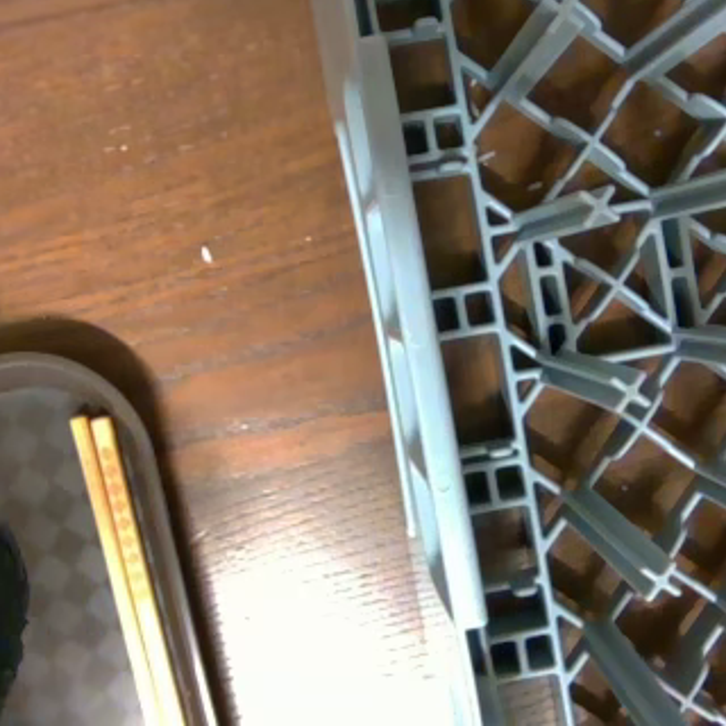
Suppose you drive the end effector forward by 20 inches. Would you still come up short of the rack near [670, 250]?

No.

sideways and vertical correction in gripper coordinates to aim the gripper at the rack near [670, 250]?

4.6 inches right and 0.9 inches down.

